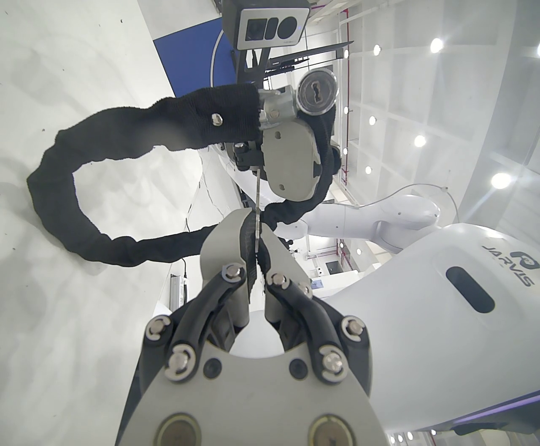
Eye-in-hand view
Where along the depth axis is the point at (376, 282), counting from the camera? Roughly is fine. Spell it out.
three hundred thirty-four millimetres
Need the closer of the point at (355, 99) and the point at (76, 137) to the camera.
the point at (76, 137)
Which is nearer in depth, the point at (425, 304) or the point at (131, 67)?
the point at (425, 304)
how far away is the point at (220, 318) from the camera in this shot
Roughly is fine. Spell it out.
seventy-nine millimetres
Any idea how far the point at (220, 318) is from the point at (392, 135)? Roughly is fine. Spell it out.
six thousand one hundred fifty-two millimetres
